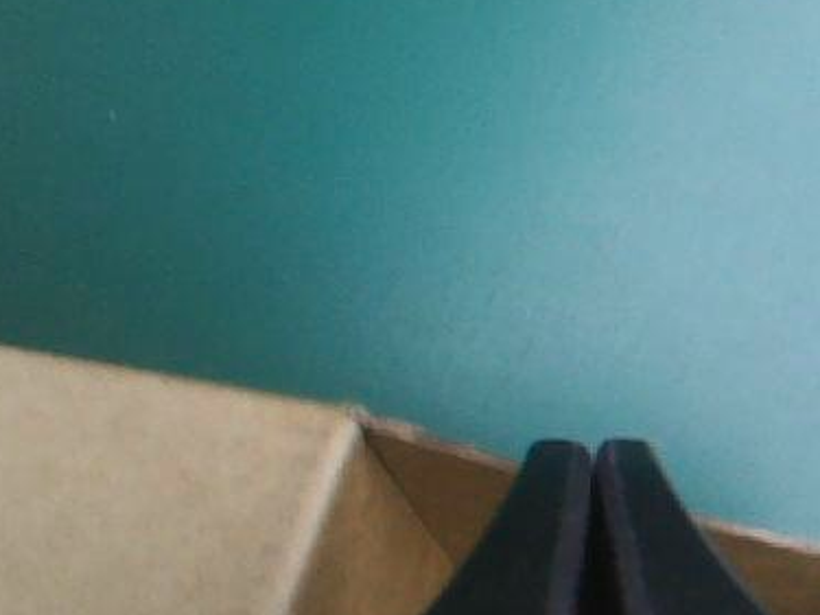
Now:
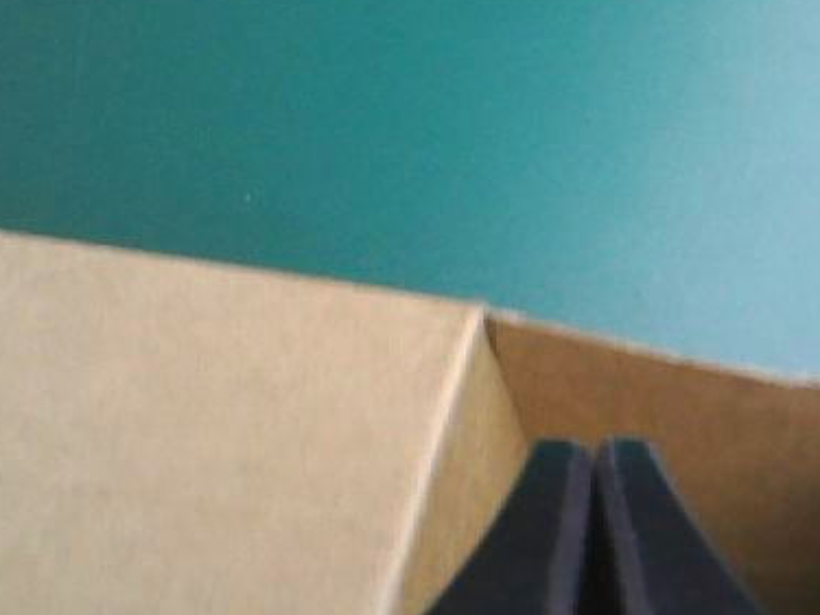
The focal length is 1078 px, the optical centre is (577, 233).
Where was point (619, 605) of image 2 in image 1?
on the gripper
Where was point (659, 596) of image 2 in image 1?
on the gripper
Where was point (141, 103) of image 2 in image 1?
out of view
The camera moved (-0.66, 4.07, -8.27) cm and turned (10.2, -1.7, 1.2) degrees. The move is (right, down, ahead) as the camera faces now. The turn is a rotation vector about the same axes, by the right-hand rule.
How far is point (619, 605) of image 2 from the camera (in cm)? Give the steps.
In image 1: it moves with the camera, so can't triangulate
Depth ~ 8.7 cm
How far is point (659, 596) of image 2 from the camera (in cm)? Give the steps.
In image 1: it moves with the camera, so can't triangulate
Depth ~ 8.6 cm
